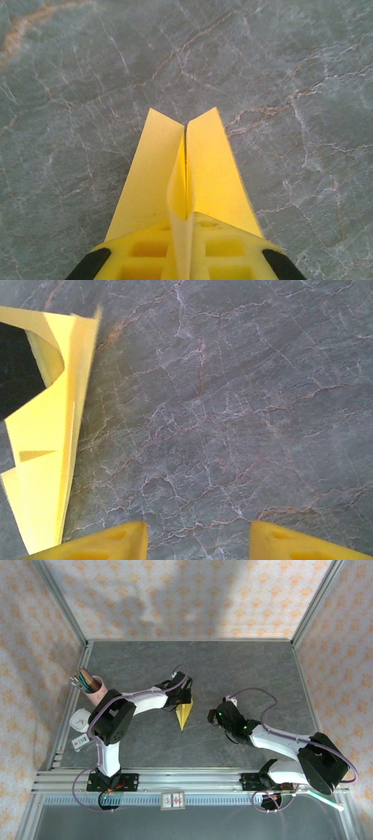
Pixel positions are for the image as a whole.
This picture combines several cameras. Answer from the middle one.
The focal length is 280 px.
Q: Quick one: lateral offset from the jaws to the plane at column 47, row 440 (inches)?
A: 4.0 in to the left
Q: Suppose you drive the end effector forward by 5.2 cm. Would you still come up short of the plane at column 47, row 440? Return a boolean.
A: true
